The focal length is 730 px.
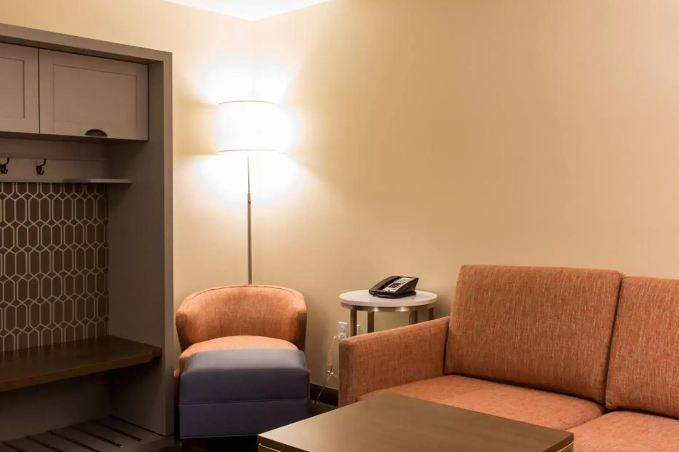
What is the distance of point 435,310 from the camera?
3911 millimetres

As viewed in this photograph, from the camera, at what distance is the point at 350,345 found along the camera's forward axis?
9.83 feet

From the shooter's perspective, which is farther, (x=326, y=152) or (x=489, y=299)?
(x=326, y=152)

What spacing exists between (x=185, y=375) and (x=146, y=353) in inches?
13.9

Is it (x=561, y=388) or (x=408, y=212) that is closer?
(x=561, y=388)

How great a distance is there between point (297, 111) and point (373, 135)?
65 centimetres

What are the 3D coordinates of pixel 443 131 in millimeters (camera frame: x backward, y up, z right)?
(-3849, 501, 551)

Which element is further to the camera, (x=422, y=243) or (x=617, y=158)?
(x=422, y=243)

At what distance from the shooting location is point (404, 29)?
13.1 ft

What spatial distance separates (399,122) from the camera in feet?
13.3

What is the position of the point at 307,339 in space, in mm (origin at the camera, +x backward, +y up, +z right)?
(-4603, -711, -200)

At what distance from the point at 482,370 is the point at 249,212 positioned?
6.70ft

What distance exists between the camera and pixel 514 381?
10.4 feet

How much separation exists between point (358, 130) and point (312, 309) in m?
1.15

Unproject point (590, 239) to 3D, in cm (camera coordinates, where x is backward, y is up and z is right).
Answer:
(-329, -6, 114)

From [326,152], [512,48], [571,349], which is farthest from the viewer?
[326,152]

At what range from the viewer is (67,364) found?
3.52 meters

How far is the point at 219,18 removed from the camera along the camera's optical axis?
15.4 feet

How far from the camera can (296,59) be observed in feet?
15.1

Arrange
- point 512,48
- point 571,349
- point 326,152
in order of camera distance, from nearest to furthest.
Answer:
point 571,349, point 512,48, point 326,152

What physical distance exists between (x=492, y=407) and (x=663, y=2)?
183cm

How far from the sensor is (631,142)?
3.15 metres

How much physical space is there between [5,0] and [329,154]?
1.92 meters
